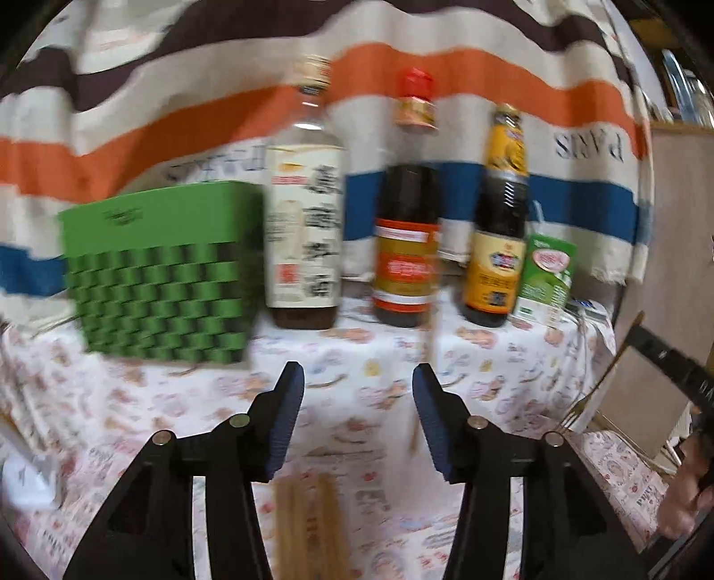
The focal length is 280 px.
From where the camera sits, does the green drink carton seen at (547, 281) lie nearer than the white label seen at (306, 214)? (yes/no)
no
